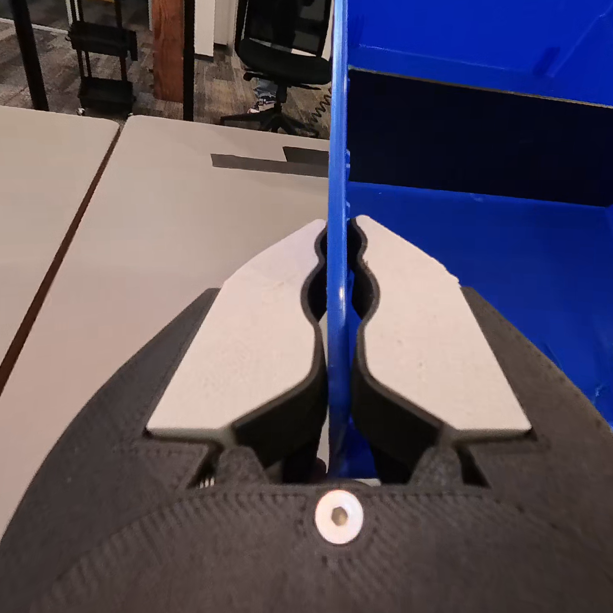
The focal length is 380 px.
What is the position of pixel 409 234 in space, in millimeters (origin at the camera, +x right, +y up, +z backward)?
(58, 42, -205)

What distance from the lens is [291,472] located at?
287 millimetres

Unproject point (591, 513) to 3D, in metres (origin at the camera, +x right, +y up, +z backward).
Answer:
(0.040, -0.028, -0.054)

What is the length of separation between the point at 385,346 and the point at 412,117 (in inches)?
5.33

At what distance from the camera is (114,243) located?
0.435 metres

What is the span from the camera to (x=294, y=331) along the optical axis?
0.274 ft

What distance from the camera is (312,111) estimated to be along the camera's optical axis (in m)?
3.068

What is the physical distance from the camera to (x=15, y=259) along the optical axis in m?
0.404

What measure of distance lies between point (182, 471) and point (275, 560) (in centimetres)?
2.1

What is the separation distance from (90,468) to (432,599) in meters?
0.051

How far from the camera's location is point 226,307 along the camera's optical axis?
0.091 meters

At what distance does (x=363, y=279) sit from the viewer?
0.324 feet

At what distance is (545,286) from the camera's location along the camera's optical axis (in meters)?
0.203

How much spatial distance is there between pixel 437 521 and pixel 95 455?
0.052 meters

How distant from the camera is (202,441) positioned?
68mm

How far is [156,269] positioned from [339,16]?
34.0 centimetres

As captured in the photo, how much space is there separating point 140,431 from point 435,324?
5.8cm

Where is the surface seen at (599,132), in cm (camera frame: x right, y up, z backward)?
(14.7, 8.7, -16.7)
